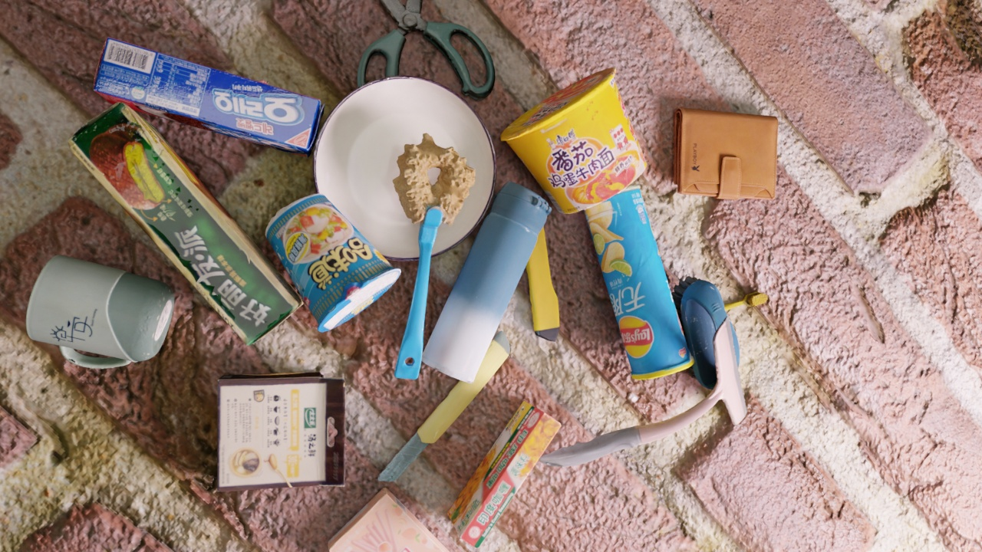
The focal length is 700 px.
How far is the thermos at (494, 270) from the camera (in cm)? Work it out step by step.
Edge pixels: (530, 189), (445, 374)
True size across the line of sight ≈ 22.2 cm
Size in pixels = √((530 - 445)² + (374 - 189)²) = 204 px
Depth = focal length · true size / size in pixels = 700 · 22.2 / 204 = 76.2 cm
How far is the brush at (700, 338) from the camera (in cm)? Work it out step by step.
Edge pixels: (685, 278), (714, 387)
True size across the line of sight ≈ 13.0 cm
Size in pixels = √((714 - 685)² + (387 - 278)²) = 113 px
Depth = focal length · true size / size in pixels = 700 · 13.0 / 113 = 80.5 cm
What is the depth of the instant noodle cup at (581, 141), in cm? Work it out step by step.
Edge pixels: (500, 139), (614, 69)
True size across the line of sight ≈ 14.5 cm
Size in pixels = √((614 - 500)² + (139 - 69)²) = 134 px
Depth = focal length · true size / size in pixels = 700 · 14.5 / 134 = 75.7 cm
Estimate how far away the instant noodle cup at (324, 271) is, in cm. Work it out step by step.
Edge pixels: (300, 198), (364, 310)
True size across the line of sight ≈ 12.5 cm
Size in pixels = √((364 - 300)² + (310 - 198)²) = 129 px
Depth = focal length · true size / size in pixels = 700 · 12.5 / 129 = 67.8 cm
